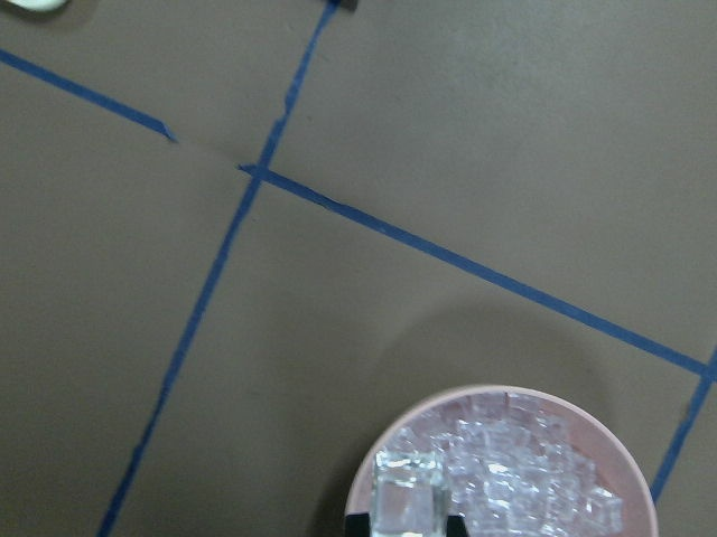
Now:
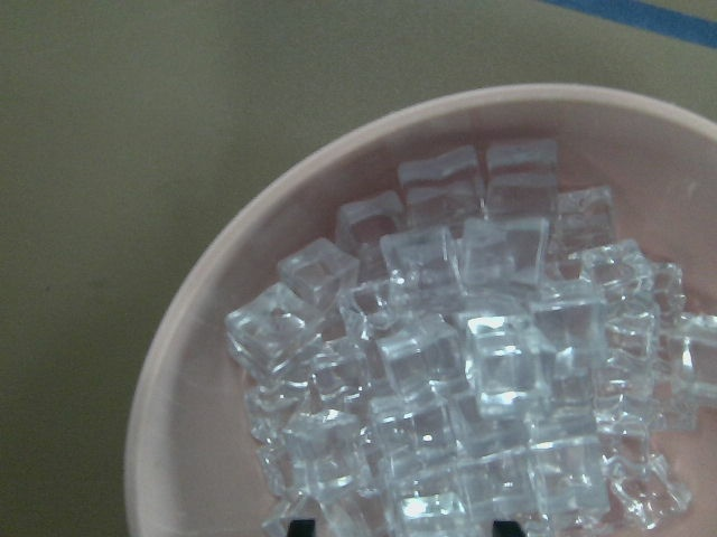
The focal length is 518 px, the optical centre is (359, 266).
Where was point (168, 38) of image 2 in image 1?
[401, 310]
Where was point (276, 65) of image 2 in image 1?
[447, 330]
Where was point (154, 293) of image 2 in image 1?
[364, 424]
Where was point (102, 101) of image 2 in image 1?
[364, 331]
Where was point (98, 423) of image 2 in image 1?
[320, 483]
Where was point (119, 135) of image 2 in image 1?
[368, 348]
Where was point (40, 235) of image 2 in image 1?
[320, 385]
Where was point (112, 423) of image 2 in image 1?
[327, 484]
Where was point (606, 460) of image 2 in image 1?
out of view
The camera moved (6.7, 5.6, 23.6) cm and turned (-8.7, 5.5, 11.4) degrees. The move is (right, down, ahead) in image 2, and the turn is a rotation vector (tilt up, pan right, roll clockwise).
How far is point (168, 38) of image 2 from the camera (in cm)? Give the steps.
Same point in image 1: (401, 310)
Lens distortion: small
Corrected for the turn = (401, 310) rotated by (8.7, -5.5, -11.4) degrees = (351, 227)
Shift in y = 227 − 38 = 189 px
Pixels from centre = 227 − 266 = -39 px
Depth = (focal length × move down − pixels from centre × move ahead) ÷ shift = (518 × 5.6 − (-39) × 23.6) ÷ 189 = (2900.8 − (-920.4)) ÷ 189 = 3821.2 ÷ 189 = 20.2 cm
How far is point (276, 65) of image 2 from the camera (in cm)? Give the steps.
Same point in image 1: (447, 330)
Lens distortion: small
Corrected for the turn = (447, 330) rotated by (8.7, -5.5, -11.4) degrees = (399, 238)
Shift in y = 238 − 65 = 173 px
Pixels from centre = 238 − 266 = -28 px
Depth = (focal length × move down − pixels from centre × move ahead) ÷ shift = (518 × 5.6 − (-28) × 23.6) ÷ 173 = (2900.8 − (-660.8)) ÷ 173 = 3561.6 ÷ 173 = 20.6 cm
